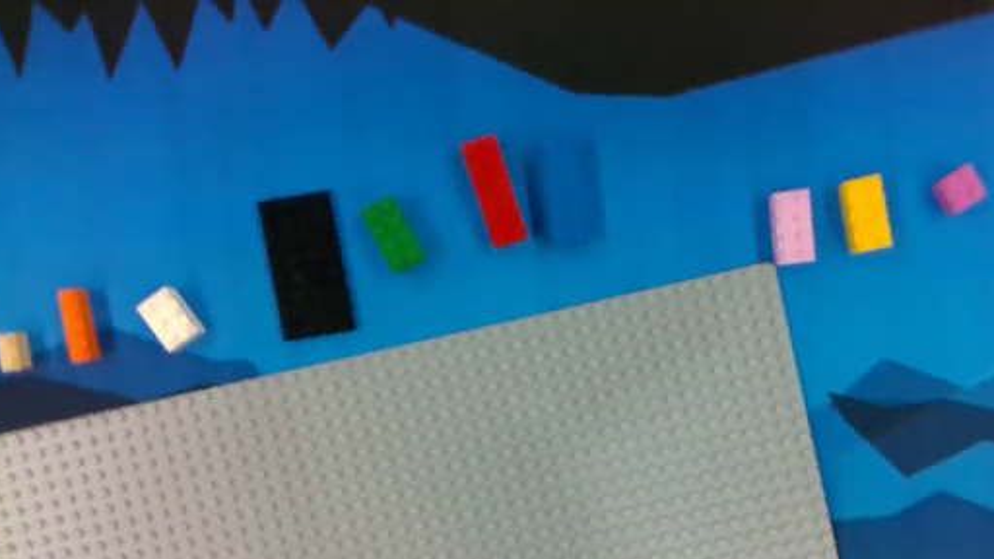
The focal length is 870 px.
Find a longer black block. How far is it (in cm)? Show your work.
Position in the image: (301, 263)
Edges: (293, 197), (320, 334)
Apparent size = √((320 - 293)² + (334 - 197)²) = 140 px
Actual size ≈ 6.4 cm
Distance = focal length · actual size / apparent size = 870 · 6.4 / 140 = 39.8 cm
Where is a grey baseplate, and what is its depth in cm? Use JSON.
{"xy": [455, 447], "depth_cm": 40.4}
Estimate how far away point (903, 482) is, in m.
0.41
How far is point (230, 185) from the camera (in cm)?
40.5
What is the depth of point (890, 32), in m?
0.42
